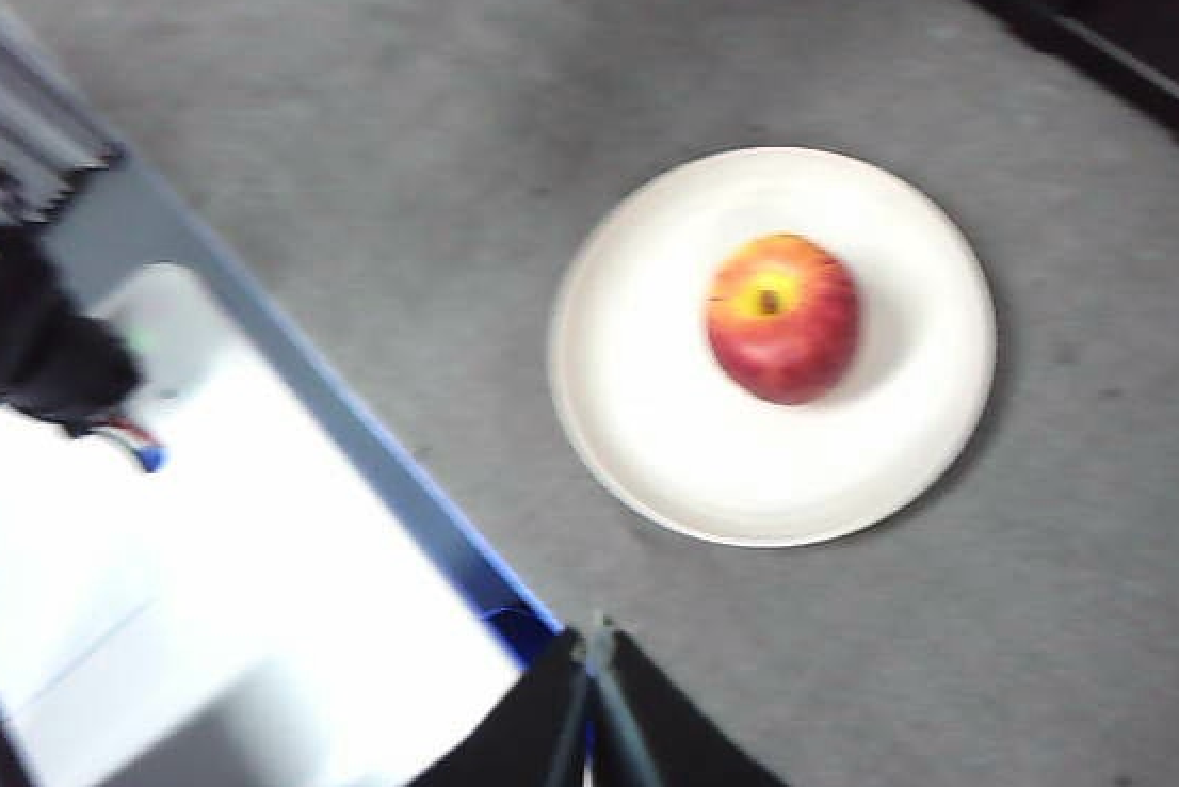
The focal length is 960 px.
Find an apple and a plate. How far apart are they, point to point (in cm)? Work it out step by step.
Apple: pixel (783, 310), depth ≈ 40.8 cm
Plate: pixel (725, 466), depth ≈ 45.4 cm
Gap across the image ≈ 6.9 cm
Depth gap = 45.4 - 40.8 = 4.6 cm
Straight-line distance = √(gap across the image² + depth gap²) = √(6.9² + 4.6²) = 8.3 cm
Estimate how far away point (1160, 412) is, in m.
0.422
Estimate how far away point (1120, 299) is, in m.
0.440
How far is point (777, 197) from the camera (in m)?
0.479
